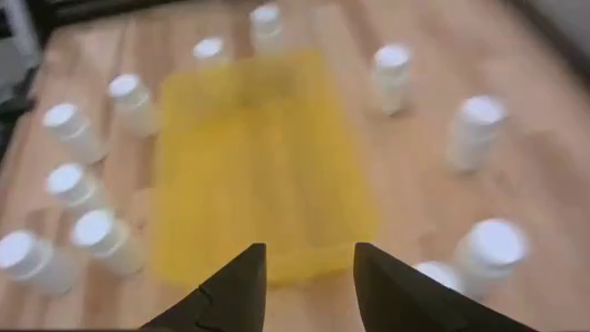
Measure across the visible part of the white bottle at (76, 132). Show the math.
Physical size: about 3.5 cm
Edges: (66, 143), (88, 121)
Size in the image = sqrt((88 - 66)^2 + (143 - 121)^2) = 31 px
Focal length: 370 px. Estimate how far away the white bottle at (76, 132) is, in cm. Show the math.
Distance = focal length * physical size / size in the image = 370 * 3.5 / 31 = 41.8 cm
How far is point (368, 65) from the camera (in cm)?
48.5
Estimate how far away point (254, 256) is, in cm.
9.4
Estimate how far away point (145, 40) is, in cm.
58.8
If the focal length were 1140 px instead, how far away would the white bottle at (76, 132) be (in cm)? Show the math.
Distance = focal length * physical size / size in the image = 1140 * 3.5 / 31 = 128.7 cm
